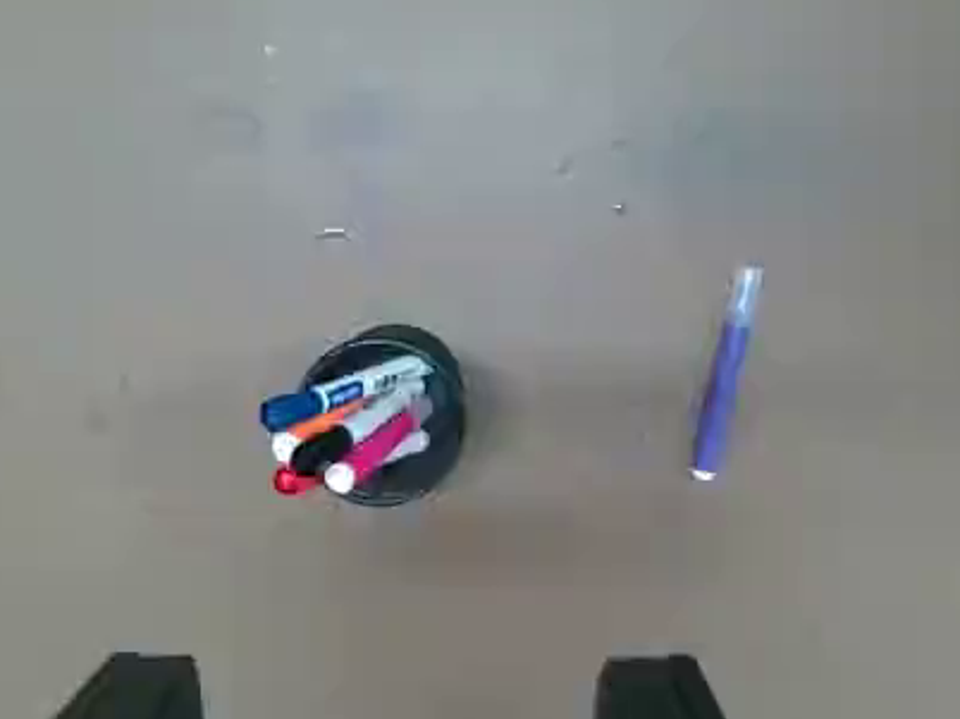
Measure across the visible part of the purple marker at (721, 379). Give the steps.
True span ≈ 13.4 cm
Endpoints: (701, 478), (746, 265)
Apparent span = √((746 − 701)² + (478 − 265)²) = 218 px
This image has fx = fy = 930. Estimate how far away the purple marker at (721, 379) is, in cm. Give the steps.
Depth = focal length × true span / apparent span = 930 × 13.4 / 218 = 57.2 cm
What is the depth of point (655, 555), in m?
0.591
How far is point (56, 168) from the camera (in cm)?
56.0
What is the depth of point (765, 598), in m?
0.594
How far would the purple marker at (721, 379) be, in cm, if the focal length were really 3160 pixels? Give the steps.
Depth = focal length × true span / apparent span = 3160 × 13.4 / 218 = 194.2 cm
